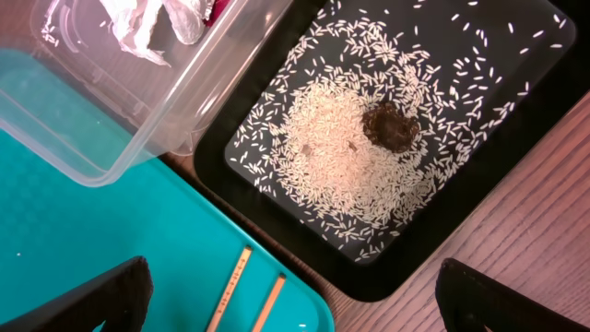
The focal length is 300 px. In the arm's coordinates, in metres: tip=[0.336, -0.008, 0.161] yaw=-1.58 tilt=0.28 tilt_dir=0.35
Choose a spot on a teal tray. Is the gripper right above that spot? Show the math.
Teal tray: at (76, 229)
Going straight down, the gripper lands at: (312, 174)
Offset right in the image ≈ -0.234 m
Offset up in the image ≈ -0.064 m
Image right, in the arm's axes = (cos(yaw), sin(yaw)) = (cos(-1.58), sin(-1.58)) = (-0.009, -1.000)
Image up, in the arm's axes = (-sin(yaw), cos(yaw)) = (1.000, -0.009)
Move = offset right · image right + offset up · image up = -0.234 · (-0.009, -1.000) + (-0.064) · (1.000, -0.009) = (-0.062, 0.235) m
Goal = tip + move = (0.336, -0.008) + (-0.062, 0.235) = (0.274, 0.227) m
Distance to move = √((-0.062)² + 0.235²) = 0.243 m
Lined up (within 0.02 m)? 0.243 ≥ 0.02, so no
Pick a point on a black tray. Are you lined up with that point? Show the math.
Black tray: at (556, 93)
Going straight down, the gripper lands at: (312, 174)
Offset right in the image ≈ 0.174 m
Offset up in the image ≈ 0.067 m
Image right, in the arm's axes = (cos(yaw), sin(yaw)) = (cos(-1.58), sin(-1.58)) = (-0.009, -1.000)
Image up, in the arm's axes = (-sin(yaw), cos(yaw)) = (1.000, -0.009)
Move = offset right · image right + offset up · image up = 0.174 · (-0.009, -1.000) + 0.067 · (1.000, -0.009) = (0.065, -0.175) m
Goal = tip + move = (0.336, -0.008) + (0.065, -0.175) = (0.401, -0.183) m
Distance to move = √(0.065² + (-0.175)²) = 0.187 m
Lined up (within 0.02 m)? 0.187 ≥ 0.02, so no
